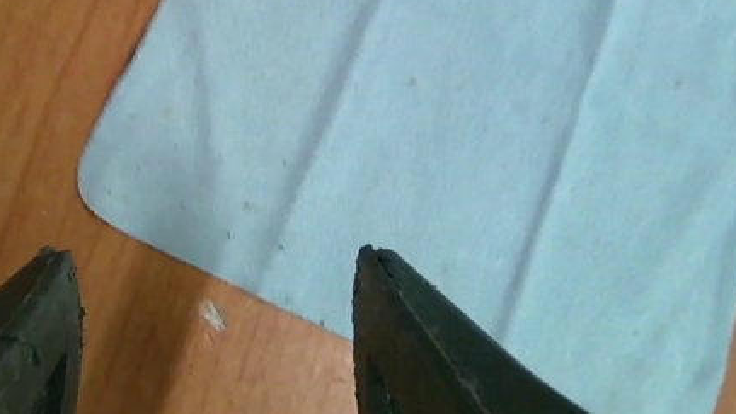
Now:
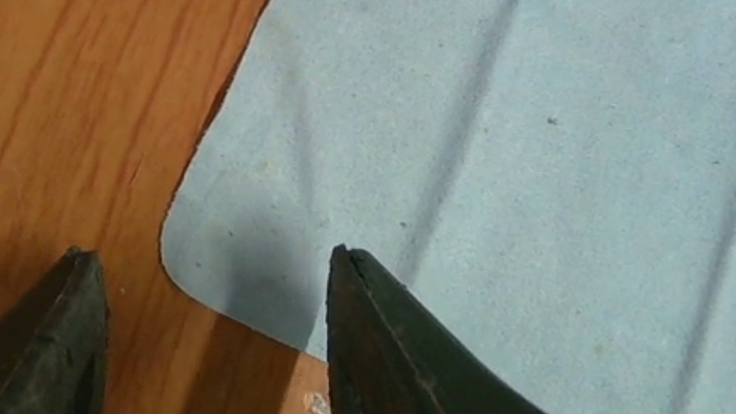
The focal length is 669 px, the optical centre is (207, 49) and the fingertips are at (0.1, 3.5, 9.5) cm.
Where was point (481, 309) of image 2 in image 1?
[349, 234]
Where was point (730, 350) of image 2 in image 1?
[550, 270]
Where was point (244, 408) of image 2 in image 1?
[146, 313]
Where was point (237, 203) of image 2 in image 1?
[144, 142]
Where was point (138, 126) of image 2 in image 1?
[61, 76]
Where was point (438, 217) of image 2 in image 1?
[314, 157]
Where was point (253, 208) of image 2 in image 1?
[157, 147]
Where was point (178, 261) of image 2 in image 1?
[92, 190]
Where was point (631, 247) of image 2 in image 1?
[474, 187]
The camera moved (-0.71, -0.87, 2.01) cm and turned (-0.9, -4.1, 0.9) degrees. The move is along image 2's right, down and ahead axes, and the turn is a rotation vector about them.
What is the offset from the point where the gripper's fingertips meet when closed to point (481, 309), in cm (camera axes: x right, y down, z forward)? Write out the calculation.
Match in image 1: (349, 234)
Lens distortion: small
Corrected for the turn = (349, 234) rotated by (0.9, 4.1, -0.9) degrees = (402, 223)
Parallax in y = 223 − 309 = -86 px
Pixels from centre = 223 − 49 = 174 px
Depth = (focal length × move down − pixels from centre × move ahead) ÷ parallax = (669 × (-0.87) − 174 × 2.01) ÷ (-86) = (-582.03 − 349.74) ÷ (-86) = -931.77 ÷ (-86) = 10.8 cm
Right of the camera = (x − centre x) × depth ÷ focal length = (481 − 207) × 10.8 ÷ 669 = 4.4 cm
Down from the camera = (y − centre y) × depth ÷ focal length = (309 − 49) × 10.8 ÷ 669 = 4.2 cm
Offset = (right, down, depth) − fingertips = (4.4, 4.2, 10.8) − (0.1, 3.5, 9.5) = (4.3, 0.7, 1.3) cm
Is that point where the fingertips would close? maybe
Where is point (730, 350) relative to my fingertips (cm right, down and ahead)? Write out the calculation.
Match in image 1: (550, 270)
Lens distortion: small
Corrected for the turn = (550, 270) rotated by (0.9, 4.1, -0.9) degrees = (614, 261)
Parallax in x = 614 − 730 = -116 px
Pixels from centre = 614 − 207 = 407 px
Depth = (focal length × move right − pixels from centre × move ahead) ÷ parallax = (669 × (-0.71) − 407 × 2.01) ÷ (-116) = (-474.99 − 818.07) ÷ (-116) = -1293.06 ÷ (-116) = 11.1 cm
Right of the camera ≈ 8.8 cm
Down from the camera ≈ 5.1 cm
Offset = (right, down, depth) − fingertips = (8.8, 5.1, 11.1) − (0.1, 3.5, 9.5) = (8.7, 1.6, 1.6) cm
Is that point where the fingertips would close? no
